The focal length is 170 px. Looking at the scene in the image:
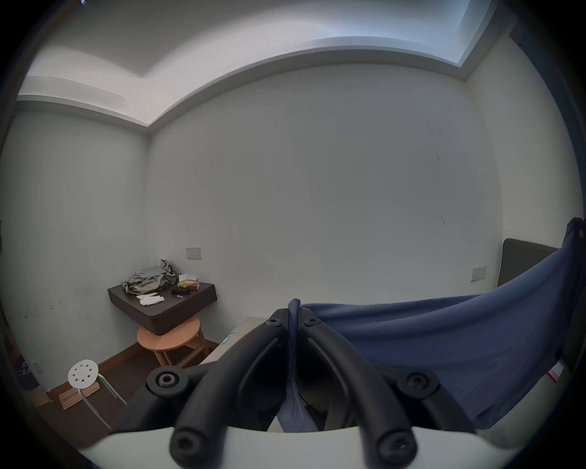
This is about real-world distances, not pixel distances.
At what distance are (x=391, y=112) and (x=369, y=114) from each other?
6.31 inches

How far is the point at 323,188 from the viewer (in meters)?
0.984

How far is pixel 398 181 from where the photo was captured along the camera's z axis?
86.8 centimetres

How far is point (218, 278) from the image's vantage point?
123.6 cm

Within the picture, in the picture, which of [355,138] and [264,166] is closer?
[355,138]

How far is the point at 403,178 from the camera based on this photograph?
2.815 ft

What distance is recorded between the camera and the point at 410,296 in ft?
2.958

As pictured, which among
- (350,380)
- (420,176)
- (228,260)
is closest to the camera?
(350,380)

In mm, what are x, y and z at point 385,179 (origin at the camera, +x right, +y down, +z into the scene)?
(534, -325, 888)

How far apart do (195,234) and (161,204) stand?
0.563 metres

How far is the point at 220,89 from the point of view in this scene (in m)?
1.028

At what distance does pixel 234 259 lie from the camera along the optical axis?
3.874 ft

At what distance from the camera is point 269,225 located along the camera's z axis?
1.088 m

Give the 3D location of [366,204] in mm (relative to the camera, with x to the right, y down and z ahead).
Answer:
(418, -175, 932)

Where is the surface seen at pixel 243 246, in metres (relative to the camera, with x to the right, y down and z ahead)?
(-0.343, 0.080, 1.151)

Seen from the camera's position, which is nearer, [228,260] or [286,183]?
[286,183]

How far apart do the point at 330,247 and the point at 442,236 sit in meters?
0.736

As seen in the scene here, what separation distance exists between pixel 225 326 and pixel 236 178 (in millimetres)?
1202

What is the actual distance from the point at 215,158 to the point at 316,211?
856mm

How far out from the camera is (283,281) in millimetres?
1103

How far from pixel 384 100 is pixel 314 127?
537mm

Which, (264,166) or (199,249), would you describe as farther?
(199,249)

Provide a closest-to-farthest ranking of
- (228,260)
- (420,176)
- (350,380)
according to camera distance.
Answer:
(350,380) < (420,176) < (228,260)
